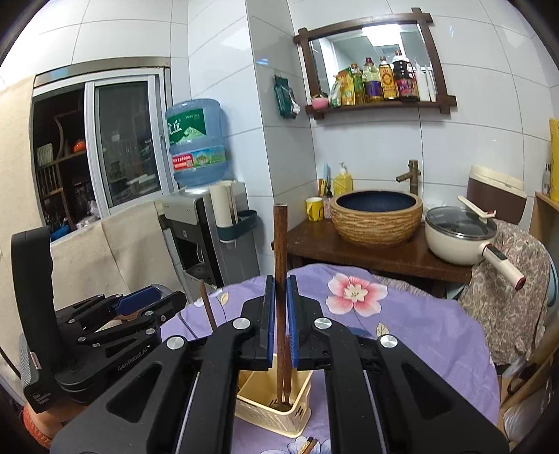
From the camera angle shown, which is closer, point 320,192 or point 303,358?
point 303,358

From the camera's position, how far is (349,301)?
48.8cm

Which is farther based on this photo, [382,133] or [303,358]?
[382,133]

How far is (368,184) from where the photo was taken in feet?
3.38

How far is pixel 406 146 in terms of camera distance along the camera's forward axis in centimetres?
84.2

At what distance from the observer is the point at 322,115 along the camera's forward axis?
3.348ft

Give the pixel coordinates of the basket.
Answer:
(271,412)

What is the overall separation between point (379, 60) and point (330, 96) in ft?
1.10

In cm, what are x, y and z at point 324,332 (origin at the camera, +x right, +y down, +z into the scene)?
(1.7, 4.1, 7.4)

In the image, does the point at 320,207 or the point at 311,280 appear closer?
the point at 311,280

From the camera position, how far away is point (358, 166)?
1028 mm

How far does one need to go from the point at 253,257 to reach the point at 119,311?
95.8 centimetres

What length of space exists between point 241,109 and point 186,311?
81.6cm

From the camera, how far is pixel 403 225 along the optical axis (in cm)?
63.8

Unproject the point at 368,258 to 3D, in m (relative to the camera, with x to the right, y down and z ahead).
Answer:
(0.298, 0.113, 0.674)

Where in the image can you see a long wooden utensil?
(280, 244)

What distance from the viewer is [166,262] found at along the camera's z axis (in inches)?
40.31

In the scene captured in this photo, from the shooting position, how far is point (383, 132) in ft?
2.91

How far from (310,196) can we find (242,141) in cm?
46.5
